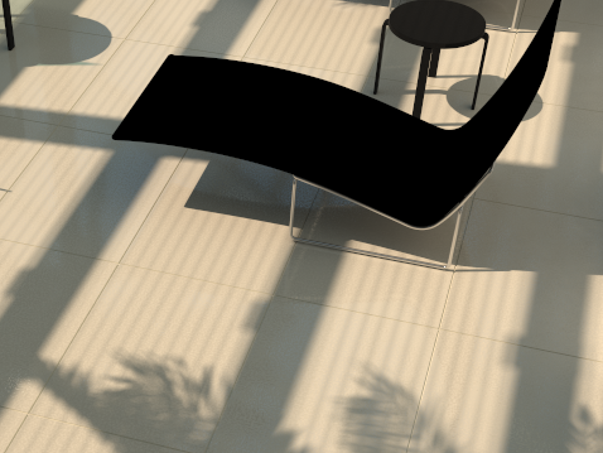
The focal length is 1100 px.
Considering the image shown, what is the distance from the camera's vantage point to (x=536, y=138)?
680 cm

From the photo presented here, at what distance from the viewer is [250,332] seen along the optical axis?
5.26 metres

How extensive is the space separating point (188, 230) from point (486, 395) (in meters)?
1.83

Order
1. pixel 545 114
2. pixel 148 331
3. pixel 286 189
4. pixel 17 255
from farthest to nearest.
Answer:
pixel 545 114, pixel 286 189, pixel 17 255, pixel 148 331

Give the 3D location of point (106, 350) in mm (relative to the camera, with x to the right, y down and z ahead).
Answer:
(-912, 572, 5099)

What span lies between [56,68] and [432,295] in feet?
10.1

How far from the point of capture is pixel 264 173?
20.9ft

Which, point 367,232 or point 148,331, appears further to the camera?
point 367,232

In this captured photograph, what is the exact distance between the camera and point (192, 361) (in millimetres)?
5074

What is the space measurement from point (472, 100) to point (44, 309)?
10.3 ft

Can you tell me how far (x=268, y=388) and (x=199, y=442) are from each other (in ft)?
1.50

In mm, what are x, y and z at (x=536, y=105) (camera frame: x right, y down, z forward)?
(1407, -704, 7109)

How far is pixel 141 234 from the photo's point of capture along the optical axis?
5.84 metres

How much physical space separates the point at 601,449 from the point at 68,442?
2.29 metres

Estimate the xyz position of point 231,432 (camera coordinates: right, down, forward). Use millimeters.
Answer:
(-299, 889, 4728)

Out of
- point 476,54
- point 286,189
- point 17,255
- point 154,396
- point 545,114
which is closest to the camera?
point 154,396

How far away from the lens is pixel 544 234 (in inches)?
238

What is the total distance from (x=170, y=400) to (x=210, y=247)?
1.14m

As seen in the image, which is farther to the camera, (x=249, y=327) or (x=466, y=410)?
(x=249, y=327)

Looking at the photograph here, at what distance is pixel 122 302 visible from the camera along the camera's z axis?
5.39 m

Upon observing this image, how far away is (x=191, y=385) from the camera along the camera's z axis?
4.94 m

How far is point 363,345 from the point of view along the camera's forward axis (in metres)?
5.24

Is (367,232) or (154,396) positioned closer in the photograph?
(154,396)
